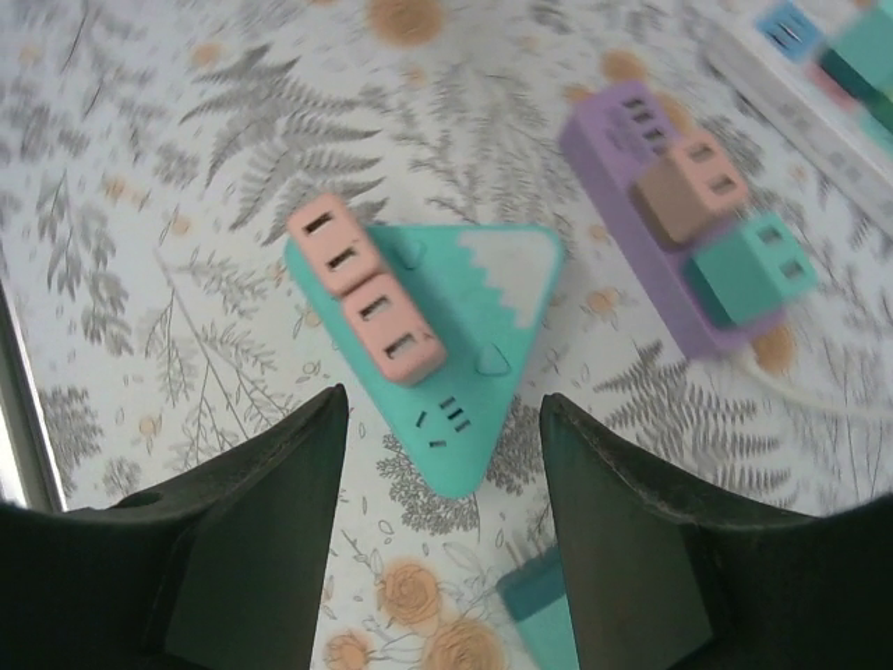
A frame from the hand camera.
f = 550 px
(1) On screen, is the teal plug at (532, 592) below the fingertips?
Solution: Yes.
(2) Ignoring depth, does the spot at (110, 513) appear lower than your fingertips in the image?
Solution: Yes.
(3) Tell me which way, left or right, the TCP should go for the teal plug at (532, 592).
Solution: The answer is right.
